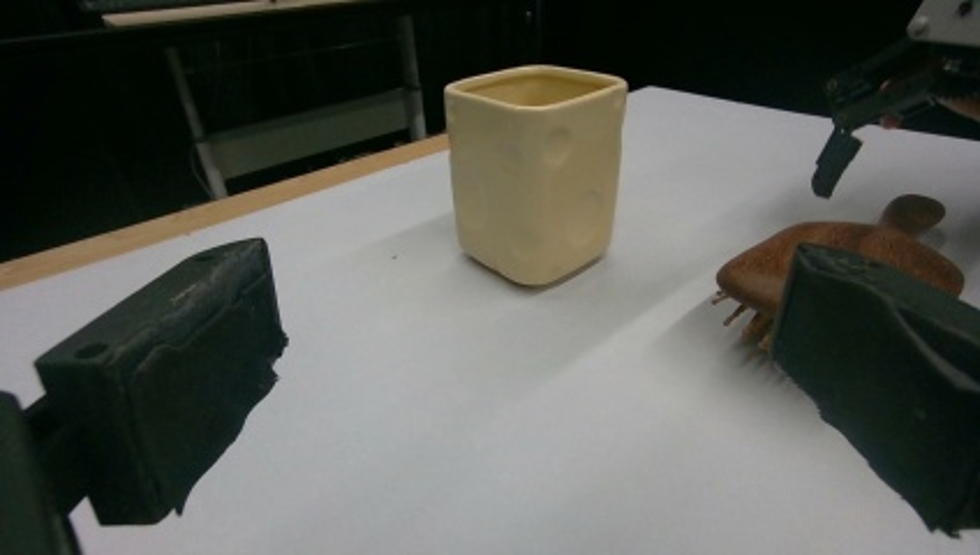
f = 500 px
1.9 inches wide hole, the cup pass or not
No.

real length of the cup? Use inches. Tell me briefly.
Probably 5.5 inches.

